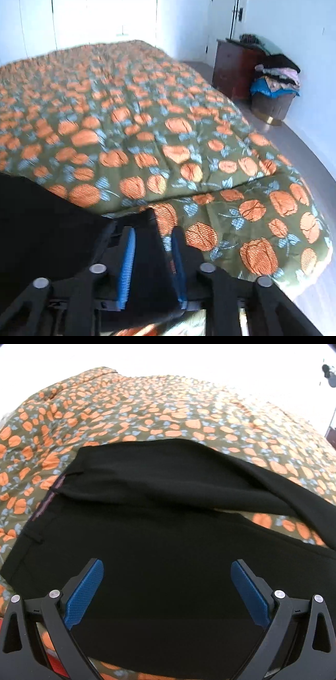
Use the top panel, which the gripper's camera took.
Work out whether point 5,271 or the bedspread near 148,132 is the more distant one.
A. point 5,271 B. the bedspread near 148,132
B

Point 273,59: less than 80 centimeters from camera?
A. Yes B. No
B

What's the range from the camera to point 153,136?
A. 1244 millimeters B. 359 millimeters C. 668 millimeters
B

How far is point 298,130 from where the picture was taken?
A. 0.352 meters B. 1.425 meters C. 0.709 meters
B

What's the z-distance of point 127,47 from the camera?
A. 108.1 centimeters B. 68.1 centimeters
A

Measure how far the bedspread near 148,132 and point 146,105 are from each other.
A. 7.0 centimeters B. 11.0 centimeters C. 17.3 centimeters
B

